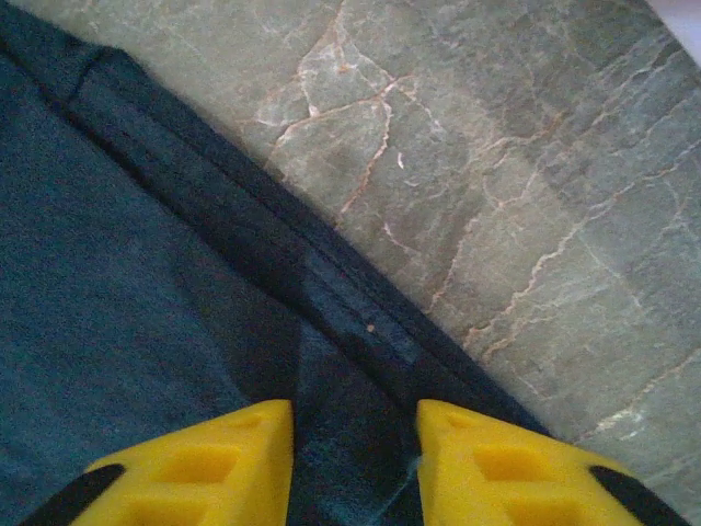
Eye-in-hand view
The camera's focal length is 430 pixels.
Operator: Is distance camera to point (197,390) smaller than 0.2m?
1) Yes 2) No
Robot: 1) Yes
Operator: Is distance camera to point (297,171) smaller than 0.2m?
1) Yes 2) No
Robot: 1) Yes
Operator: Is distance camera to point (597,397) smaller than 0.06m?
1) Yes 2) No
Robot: 2) No
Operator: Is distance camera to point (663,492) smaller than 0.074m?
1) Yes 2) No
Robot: 2) No
